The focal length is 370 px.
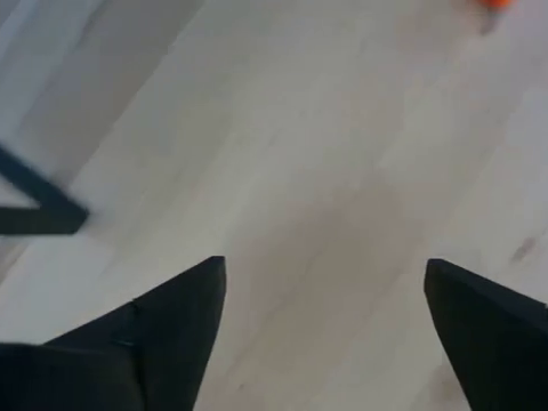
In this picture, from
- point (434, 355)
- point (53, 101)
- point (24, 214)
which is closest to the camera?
point (24, 214)

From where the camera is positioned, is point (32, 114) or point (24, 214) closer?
point (24, 214)

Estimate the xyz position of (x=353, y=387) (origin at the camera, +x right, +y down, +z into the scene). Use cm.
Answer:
(4.6, 10.4, 20.8)

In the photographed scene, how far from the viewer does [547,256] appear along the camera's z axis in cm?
20.3

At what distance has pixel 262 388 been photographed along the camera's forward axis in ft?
0.694

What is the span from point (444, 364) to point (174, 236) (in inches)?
6.80

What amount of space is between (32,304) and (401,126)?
9.51 inches

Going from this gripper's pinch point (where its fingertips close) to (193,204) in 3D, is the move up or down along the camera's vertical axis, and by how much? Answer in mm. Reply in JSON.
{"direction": "up", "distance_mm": 21}

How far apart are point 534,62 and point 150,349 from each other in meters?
0.251

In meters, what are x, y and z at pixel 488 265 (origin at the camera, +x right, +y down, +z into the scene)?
(0.123, 0.034, 0.206)

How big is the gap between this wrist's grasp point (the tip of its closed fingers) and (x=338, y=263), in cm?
10.6

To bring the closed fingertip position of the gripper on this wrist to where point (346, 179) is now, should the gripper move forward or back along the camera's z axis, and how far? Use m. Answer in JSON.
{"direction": "forward", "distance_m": 0.105}

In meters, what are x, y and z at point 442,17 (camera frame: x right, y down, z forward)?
(0.100, -0.111, 0.214)

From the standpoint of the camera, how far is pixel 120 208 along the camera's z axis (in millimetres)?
222

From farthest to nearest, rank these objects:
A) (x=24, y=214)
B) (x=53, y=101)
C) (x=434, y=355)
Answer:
(x=53, y=101) → (x=434, y=355) → (x=24, y=214)

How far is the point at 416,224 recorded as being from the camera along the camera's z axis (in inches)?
8.25

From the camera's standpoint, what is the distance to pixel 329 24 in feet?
0.716

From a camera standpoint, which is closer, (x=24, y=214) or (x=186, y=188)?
(x=24, y=214)

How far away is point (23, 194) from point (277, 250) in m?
0.156

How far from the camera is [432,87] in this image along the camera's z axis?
8.36 inches

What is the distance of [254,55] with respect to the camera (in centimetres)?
22.1

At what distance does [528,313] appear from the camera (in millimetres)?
68

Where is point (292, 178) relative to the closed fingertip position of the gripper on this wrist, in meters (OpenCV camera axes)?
(-0.004, -0.036, 0.107)

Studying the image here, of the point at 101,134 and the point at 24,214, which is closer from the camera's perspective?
the point at 24,214

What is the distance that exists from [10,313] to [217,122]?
6.58 inches

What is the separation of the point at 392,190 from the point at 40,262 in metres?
0.212

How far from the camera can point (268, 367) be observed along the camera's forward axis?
21.2 centimetres
